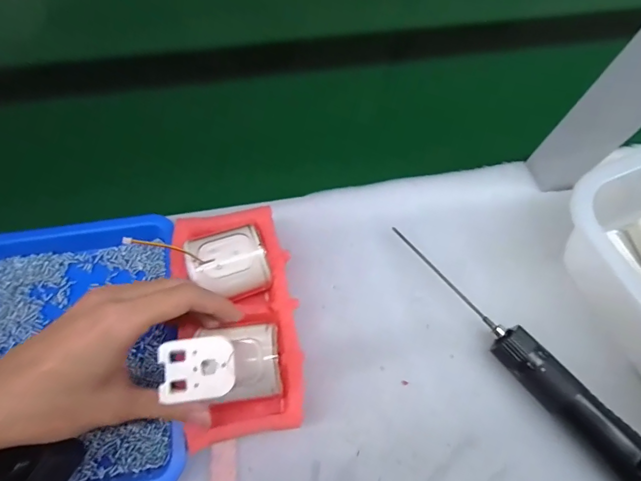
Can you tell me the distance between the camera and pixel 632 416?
335 millimetres

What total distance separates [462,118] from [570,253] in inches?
13.17

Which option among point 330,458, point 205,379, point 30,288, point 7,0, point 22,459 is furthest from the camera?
point 7,0

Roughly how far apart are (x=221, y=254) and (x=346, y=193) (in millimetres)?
161

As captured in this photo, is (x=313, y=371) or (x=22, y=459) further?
(x=313, y=371)

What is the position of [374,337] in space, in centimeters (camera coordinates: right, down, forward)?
(4.8, 8.7, 35.7)

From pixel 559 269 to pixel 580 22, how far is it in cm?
39.6

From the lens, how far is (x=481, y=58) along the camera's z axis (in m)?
0.603

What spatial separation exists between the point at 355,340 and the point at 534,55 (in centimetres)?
51.7

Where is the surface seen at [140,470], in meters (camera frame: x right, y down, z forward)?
(-0.134, 0.171, 0.298)

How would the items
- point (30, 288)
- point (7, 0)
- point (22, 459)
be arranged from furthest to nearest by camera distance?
point (7, 0), point (30, 288), point (22, 459)

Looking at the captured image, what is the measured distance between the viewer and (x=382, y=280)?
0.380 meters

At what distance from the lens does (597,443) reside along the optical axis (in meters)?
0.302

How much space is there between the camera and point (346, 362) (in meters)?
0.344

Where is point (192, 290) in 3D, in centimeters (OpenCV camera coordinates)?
(-8.2, 3.2, 25.7)

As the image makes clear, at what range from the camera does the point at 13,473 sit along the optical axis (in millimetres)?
226

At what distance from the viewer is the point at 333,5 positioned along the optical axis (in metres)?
0.729

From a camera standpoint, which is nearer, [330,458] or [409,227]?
[330,458]

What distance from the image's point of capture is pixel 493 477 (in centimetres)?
31.1

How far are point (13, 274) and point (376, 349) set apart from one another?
1.059 ft

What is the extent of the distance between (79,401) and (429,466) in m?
0.255

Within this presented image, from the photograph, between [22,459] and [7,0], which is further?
[7,0]

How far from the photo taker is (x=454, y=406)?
332 millimetres
